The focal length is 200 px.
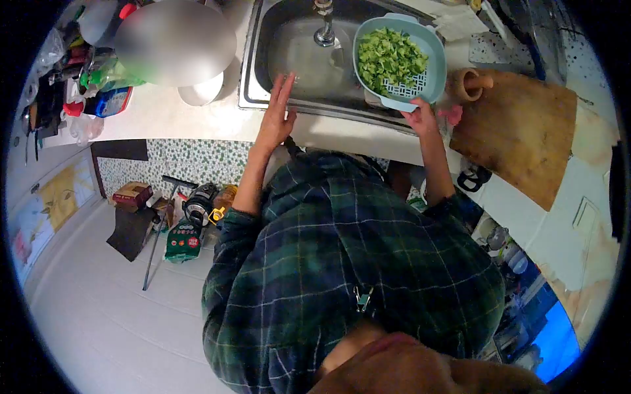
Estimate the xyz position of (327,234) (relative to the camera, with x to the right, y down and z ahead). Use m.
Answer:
(0.014, 0.054, 0.253)

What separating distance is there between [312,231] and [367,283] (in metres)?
0.103

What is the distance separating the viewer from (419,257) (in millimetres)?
207

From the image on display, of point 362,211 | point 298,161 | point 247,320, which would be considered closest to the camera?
point 247,320

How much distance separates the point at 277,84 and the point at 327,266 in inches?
14.16

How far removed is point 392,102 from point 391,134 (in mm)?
164

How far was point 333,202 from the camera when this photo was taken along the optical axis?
0.290 m

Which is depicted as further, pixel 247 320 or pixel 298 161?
pixel 298 161

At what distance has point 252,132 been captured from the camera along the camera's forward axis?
51.1cm

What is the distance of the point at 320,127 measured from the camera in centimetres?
56.1

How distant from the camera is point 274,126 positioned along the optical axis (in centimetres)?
37.5

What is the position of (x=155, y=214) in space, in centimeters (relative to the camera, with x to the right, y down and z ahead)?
(-125.5, 17.5, 120.3)

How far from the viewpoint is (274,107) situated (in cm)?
36.9

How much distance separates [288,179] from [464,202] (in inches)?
57.48

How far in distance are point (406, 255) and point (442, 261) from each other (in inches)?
1.97

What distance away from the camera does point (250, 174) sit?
384 millimetres

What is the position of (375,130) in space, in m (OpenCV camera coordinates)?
(0.180, -0.189, 0.588)

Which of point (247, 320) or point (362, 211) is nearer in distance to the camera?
point (247, 320)

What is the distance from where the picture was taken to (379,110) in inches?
24.85

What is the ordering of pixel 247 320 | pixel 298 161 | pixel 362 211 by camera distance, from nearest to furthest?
pixel 247 320 < pixel 362 211 < pixel 298 161

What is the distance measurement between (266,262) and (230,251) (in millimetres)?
99

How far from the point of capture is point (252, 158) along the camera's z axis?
38.6cm
